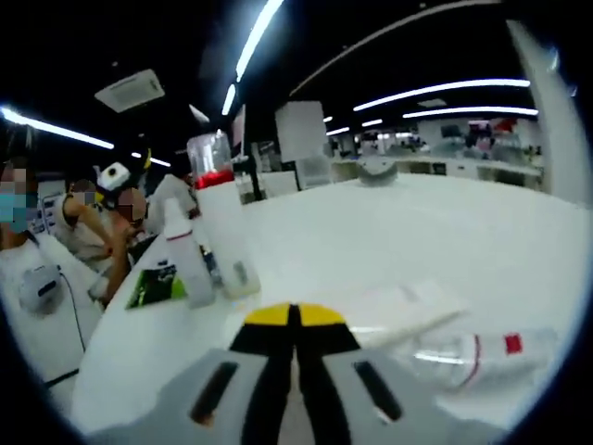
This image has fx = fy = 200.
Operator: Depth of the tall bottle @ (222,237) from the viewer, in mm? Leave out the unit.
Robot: 166
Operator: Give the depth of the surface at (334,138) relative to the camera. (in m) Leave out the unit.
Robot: 5.302
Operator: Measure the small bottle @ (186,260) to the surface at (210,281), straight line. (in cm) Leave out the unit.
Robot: 4.0
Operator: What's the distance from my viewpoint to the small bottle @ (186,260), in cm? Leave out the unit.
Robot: 16.0
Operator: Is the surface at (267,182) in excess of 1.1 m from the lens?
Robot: yep
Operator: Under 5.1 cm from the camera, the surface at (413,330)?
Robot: nope
